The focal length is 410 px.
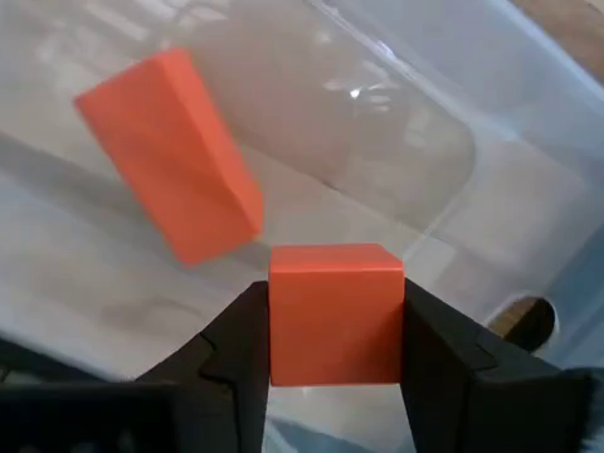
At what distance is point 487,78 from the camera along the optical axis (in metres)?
0.151

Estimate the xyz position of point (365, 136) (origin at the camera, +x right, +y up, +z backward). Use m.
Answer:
(0.024, 0.034, -0.157)

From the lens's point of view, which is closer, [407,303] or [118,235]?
[407,303]

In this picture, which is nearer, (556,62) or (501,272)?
(556,62)

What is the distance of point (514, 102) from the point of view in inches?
6.13

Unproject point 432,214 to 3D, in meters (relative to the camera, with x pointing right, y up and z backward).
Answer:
(0.055, 0.005, -0.174)

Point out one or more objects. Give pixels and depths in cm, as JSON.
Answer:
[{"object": "red-orange cube", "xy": [335, 308], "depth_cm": 9.2}, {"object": "red-orange block", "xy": [171, 150], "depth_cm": 11.7}]

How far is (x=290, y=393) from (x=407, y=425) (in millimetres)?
72

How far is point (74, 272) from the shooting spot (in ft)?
0.572

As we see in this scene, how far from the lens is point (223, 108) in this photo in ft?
0.487

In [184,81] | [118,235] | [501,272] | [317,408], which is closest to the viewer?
[184,81]

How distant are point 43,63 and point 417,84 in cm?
13.2

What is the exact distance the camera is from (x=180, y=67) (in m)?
0.117

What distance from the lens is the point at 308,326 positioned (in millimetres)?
92

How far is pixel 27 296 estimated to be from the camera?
178mm

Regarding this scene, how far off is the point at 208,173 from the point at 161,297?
0.087m

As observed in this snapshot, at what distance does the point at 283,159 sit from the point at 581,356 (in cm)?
18.5

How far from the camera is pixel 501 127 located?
16.0 cm
